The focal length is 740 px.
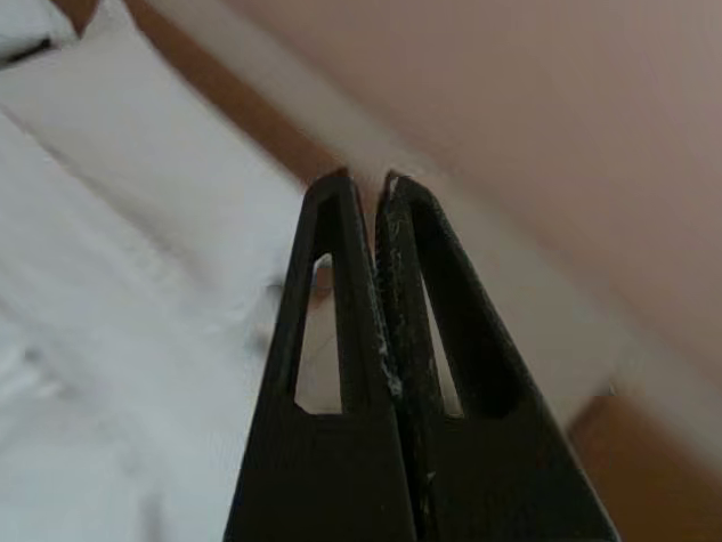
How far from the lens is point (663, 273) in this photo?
1.651 meters

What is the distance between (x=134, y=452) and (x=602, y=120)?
1251 millimetres

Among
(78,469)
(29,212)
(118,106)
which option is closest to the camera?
(78,469)

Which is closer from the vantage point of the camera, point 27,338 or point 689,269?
point 27,338

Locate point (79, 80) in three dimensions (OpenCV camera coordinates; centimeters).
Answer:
(-57.5, -38.8, 144.6)

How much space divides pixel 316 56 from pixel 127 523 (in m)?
1.240

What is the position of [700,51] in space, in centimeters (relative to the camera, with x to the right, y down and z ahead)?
(73.0, -47.4, 159.4)

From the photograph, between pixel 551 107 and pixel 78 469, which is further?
pixel 551 107

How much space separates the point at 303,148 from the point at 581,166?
2.062 feet

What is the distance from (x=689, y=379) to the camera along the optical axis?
163.9 cm

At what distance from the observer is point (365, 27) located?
1703 millimetres

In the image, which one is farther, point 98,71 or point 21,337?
point 98,71

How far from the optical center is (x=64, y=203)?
46.07 inches

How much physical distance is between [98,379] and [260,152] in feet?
2.852

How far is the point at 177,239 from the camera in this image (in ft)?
4.342

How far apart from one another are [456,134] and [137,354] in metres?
0.982

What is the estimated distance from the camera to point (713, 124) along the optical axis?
63.24 inches

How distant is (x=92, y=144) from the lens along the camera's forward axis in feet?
4.478

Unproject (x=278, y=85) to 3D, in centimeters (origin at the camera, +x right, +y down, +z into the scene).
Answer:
(-19.7, -44.2, 171.6)

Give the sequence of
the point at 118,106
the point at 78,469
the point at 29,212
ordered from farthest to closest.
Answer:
the point at 118,106 > the point at 29,212 > the point at 78,469

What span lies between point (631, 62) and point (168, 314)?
3.743ft

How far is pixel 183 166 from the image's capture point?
142.6 cm

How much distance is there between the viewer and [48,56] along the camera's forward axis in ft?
4.844
